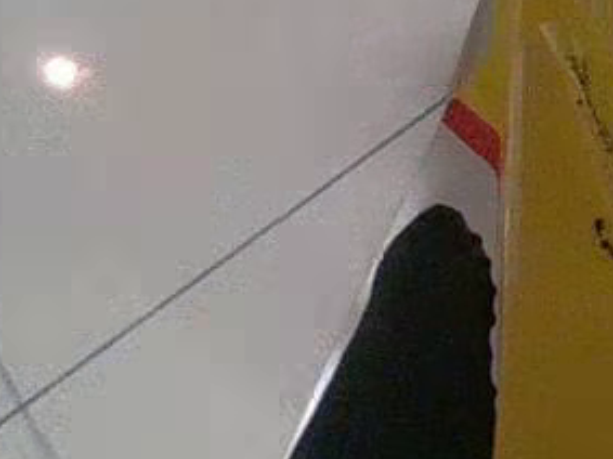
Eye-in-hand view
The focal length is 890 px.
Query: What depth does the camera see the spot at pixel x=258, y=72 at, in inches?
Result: 24 inches.
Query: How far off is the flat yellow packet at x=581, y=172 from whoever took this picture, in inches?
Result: 3 inches.
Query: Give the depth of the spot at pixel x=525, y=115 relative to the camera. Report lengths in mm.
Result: 83 millimetres.
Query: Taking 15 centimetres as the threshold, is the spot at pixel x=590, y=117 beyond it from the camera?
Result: No.
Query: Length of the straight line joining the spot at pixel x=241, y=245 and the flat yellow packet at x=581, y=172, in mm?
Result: 552 millimetres.
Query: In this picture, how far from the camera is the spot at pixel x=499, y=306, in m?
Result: 0.07 metres.
